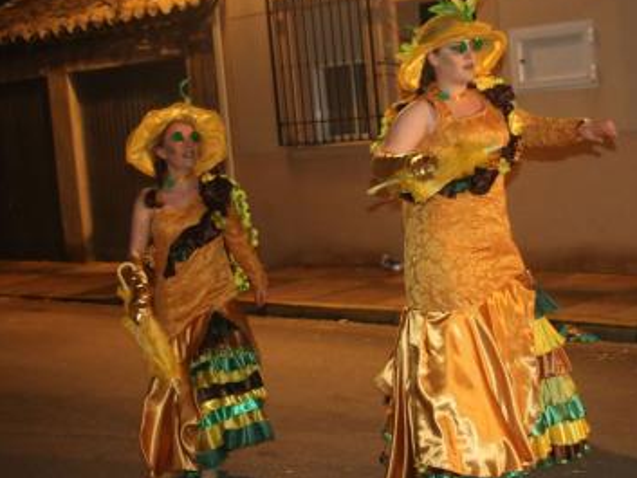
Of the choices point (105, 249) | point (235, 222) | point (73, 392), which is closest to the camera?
point (235, 222)

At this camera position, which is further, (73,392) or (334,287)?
(334,287)

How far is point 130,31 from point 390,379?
35.7ft

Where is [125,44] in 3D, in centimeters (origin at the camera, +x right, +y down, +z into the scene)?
(-237, -240, 1556)

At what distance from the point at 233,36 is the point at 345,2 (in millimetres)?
1742

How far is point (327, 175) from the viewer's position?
526 inches

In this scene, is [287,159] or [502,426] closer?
[502,426]

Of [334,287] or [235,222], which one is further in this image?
[334,287]

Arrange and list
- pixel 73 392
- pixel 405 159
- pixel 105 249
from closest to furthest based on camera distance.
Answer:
1. pixel 405 159
2. pixel 73 392
3. pixel 105 249

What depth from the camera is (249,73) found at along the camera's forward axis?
14016 millimetres

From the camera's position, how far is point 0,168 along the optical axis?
17.7 metres

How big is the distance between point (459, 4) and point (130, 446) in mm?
3153

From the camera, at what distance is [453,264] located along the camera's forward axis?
5096 millimetres

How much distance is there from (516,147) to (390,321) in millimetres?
5211

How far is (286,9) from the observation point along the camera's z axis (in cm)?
1352

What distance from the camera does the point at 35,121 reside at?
17212 mm

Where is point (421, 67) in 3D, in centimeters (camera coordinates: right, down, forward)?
(43, -72, 525)

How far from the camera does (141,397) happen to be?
8.11m

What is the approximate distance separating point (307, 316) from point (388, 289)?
85 centimetres

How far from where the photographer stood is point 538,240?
37.9ft

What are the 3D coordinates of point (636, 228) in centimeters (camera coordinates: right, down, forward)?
(275, -9, 1073)

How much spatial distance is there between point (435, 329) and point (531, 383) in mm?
460

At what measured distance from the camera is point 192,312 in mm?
5733
